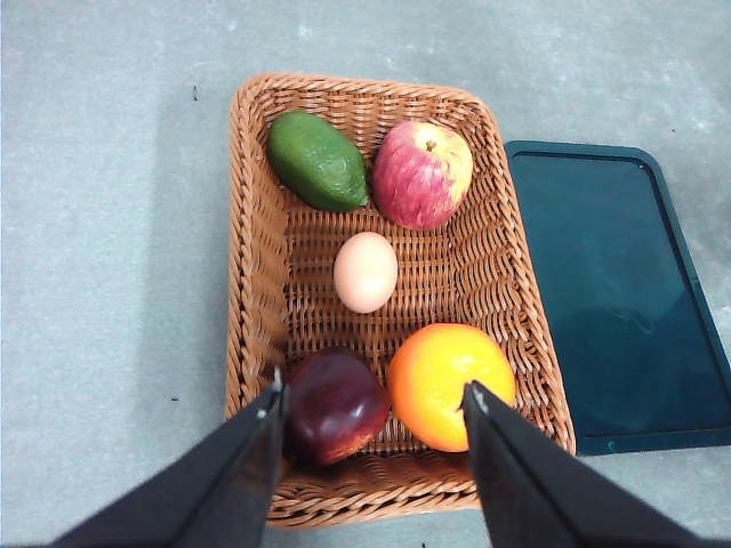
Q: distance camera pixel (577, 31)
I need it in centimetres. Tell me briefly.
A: Depth: 57.3 centimeters.
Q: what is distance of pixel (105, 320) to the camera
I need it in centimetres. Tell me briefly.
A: The depth is 34.5 centimeters.
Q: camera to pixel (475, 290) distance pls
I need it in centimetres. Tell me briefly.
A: The camera is 38.0 centimeters from pixel (475, 290).
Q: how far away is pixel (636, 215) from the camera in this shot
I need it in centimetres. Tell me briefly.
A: About 47.2 centimeters.
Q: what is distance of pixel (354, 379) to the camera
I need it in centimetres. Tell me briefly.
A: About 29.0 centimeters.
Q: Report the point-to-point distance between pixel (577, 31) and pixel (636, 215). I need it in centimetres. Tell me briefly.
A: Close to 23.7 centimeters.
